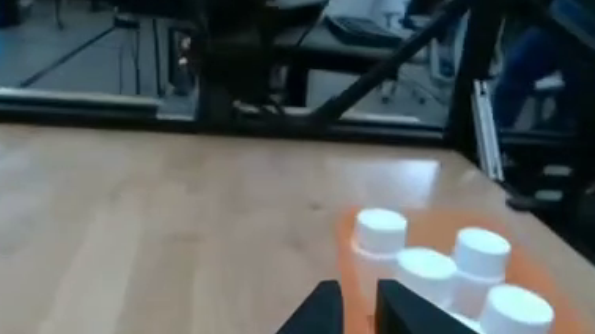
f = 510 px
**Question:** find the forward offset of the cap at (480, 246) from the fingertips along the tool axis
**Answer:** ~211 millimetres.

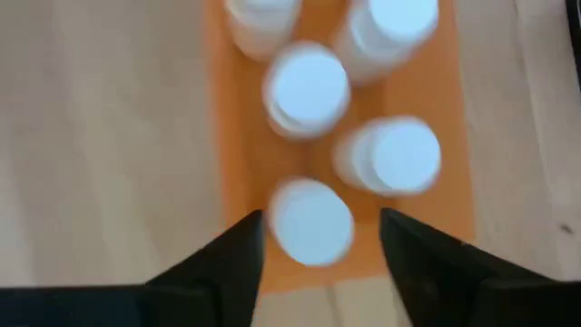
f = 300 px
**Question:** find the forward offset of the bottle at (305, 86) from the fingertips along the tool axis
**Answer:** ~35 millimetres.

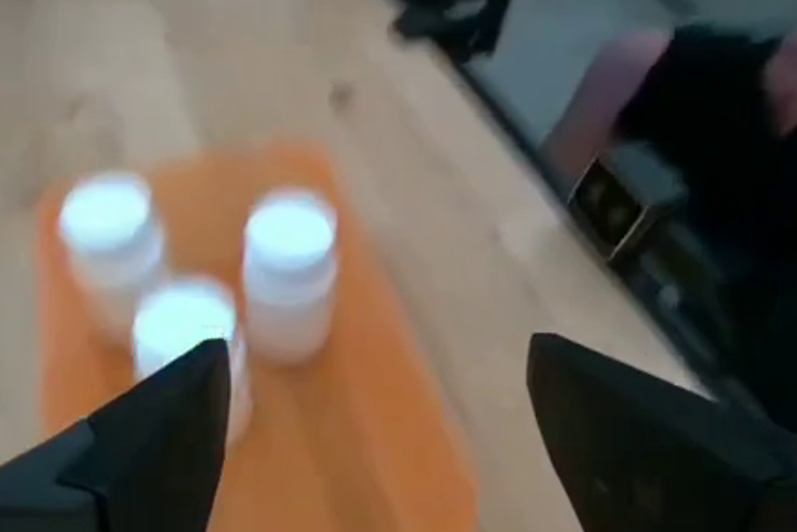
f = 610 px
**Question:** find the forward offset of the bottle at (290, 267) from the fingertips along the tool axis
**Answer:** ~122 millimetres.

